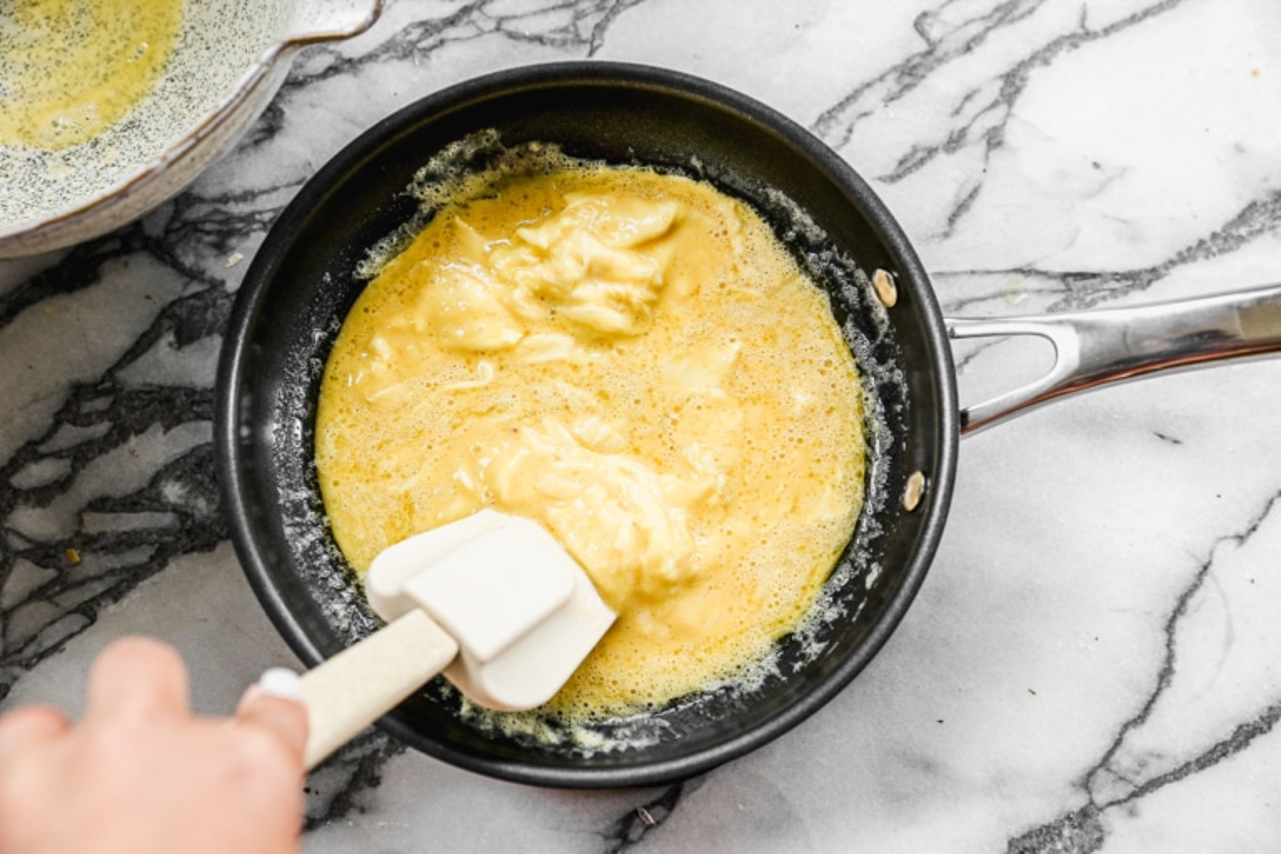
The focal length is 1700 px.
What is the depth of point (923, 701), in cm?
66.1
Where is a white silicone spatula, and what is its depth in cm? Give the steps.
Pixel: (459, 624)
Edges: (306, 701), (582, 571)
Size in pixels = sqrt((582 - 306)^2 + (701 - 571)^2) = 305 px
Real size ≈ 10.1 cm
Depth = focal length * real size / size in pixels = 1700 * 10.1 / 305 = 56.3 cm
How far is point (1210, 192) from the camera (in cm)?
69.2
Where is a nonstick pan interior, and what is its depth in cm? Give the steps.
Pixel: (612, 134)
Edges: (227, 354), (953, 429)
Size in pixels = sqrt((953 - 227)^2 + (429 - 354)^2) = 730 px
Real size ≈ 27.0 cm
Depth = focal length * real size / size in pixels = 1700 * 27.0 / 730 = 62.9 cm
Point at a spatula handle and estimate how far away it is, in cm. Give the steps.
Pixel: (371, 681)
Edges: (304, 756), (437, 626)
Size in pixels = sqrt((437 - 304)^2 + (756 - 626)^2) = 186 px
Real size ≈ 5.5 cm
Depth = focal length * real size / size in pixels = 1700 * 5.5 / 186 = 50.3 cm
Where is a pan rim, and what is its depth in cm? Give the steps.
Pixel: (544, 80)
Edges: (249, 271), (934, 541)
Size in pixels = sqrt((934 - 249)^2 + (541 - 271)^2) = 736 px
Real size ≈ 26.2 cm
Depth = focal length * real size / size in pixels = 1700 * 26.2 / 736 = 60.5 cm
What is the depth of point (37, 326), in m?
0.664
